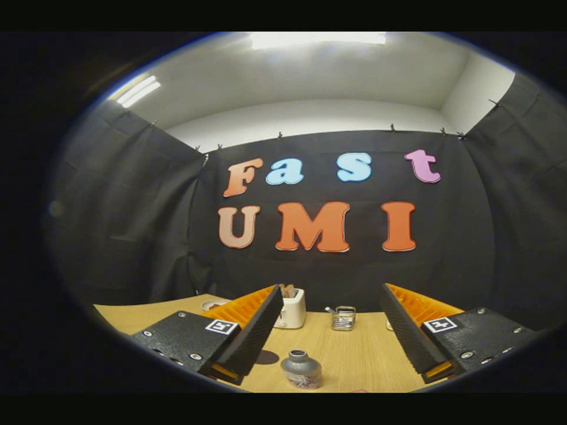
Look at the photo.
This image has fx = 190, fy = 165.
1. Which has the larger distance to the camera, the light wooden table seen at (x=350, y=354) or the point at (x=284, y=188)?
the point at (x=284, y=188)
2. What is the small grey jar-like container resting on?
It is resting on the wooden table.
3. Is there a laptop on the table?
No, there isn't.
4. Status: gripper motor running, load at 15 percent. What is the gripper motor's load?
The gripper motor's load is 15 percent.
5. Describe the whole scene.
A wide-angle view shows two black gripper jaws with orange inner parts over a light wooden table holding a few small items, including a grey vase-like container and a white toaster-like object. Black curtains hang behind the table, with large colourful letters spelling "Fast UMI". Bright lights are visible on the ceiling above.
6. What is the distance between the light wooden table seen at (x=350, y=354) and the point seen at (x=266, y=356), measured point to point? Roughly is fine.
0.25 m
